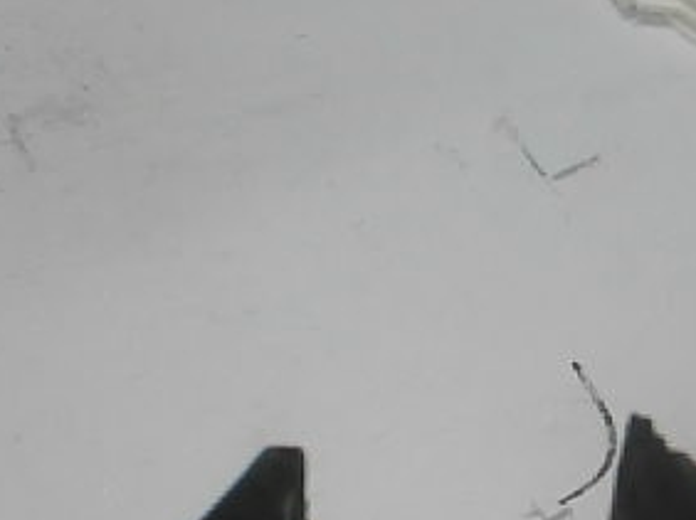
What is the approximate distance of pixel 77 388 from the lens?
35.2 centimetres

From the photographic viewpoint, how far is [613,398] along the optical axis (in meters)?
0.341

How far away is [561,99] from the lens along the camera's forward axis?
385 millimetres

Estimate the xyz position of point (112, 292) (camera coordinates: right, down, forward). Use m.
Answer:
(-0.068, 0.009, 0.365)

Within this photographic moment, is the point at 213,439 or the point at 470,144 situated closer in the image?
the point at 213,439

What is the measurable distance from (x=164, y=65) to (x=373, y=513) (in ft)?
0.532

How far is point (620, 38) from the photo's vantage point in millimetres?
394

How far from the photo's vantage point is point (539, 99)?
38.5 cm

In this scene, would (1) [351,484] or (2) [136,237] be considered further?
(2) [136,237]

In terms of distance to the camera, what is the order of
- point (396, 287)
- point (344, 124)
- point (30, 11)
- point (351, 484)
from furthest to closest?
point (30, 11), point (344, 124), point (396, 287), point (351, 484)

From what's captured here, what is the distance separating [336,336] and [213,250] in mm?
47

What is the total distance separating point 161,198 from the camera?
37.7cm

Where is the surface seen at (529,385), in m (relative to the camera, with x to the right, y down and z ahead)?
(0.052, 0.036, 0.344)

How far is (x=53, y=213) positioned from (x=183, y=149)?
4.3cm

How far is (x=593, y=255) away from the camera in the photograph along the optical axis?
0.360m

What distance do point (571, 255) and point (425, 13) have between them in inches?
3.93

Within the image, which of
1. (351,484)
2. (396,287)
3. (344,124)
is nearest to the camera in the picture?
(351,484)

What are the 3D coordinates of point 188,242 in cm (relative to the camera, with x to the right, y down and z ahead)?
(-4.7, -0.5, 37.0)

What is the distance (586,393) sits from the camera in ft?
1.120

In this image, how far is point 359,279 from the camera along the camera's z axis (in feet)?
1.186

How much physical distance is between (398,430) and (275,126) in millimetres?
108

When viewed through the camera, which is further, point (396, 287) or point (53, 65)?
point (53, 65)

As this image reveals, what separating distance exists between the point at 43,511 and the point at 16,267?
0.245 ft
